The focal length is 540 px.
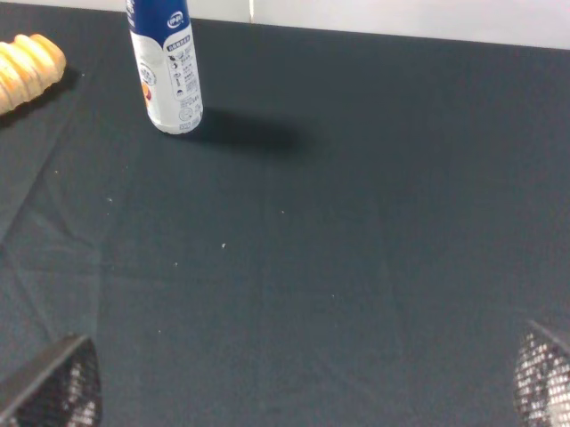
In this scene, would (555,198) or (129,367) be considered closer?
(129,367)

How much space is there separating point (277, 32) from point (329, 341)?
0.392 m

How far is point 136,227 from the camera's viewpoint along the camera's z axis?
0.448m

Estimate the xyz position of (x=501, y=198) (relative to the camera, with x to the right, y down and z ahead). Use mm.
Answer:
(192, -14, 487)

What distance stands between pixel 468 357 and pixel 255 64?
37.4cm

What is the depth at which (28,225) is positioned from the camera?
44.4cm

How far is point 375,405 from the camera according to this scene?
367mm

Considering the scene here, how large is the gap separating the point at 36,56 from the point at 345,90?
308 mm

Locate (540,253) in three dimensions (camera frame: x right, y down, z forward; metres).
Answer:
(0.209, 0.032, 0.451)

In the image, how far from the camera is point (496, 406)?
14.58 inches

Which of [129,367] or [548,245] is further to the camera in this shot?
[548,245]

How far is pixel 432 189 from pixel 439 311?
0.125m

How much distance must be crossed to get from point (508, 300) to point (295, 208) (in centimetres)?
18.4

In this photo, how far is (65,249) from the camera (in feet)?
1.415

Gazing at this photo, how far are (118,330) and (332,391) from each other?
0.517 feet

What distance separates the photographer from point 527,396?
11.3 centimetres

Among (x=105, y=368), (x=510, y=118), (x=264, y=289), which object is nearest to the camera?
(x=105, y=368)

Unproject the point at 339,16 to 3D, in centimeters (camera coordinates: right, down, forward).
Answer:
(6.1, -22.9, 63.2)

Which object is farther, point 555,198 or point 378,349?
point 555,198

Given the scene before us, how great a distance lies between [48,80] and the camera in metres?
0.539

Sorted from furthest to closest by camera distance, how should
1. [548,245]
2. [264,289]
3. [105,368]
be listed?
[548,245] > [264,289] > [105,368]

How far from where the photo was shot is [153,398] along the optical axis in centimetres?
36.2

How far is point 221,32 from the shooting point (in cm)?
63.1
